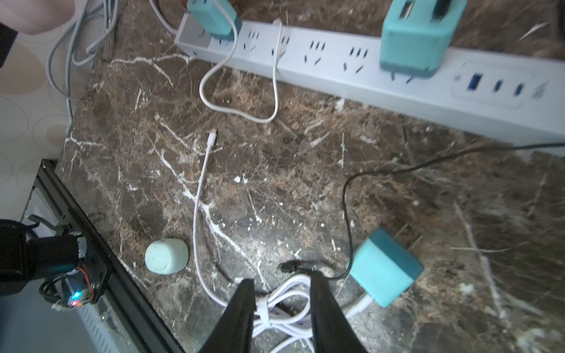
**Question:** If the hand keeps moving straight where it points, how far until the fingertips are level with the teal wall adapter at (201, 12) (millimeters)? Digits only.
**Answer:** 200

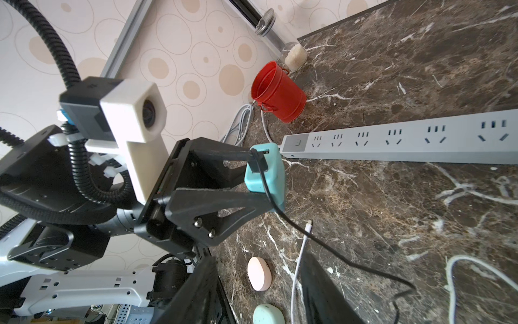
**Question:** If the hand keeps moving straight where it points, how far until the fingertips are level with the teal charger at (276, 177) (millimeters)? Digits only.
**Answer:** 55

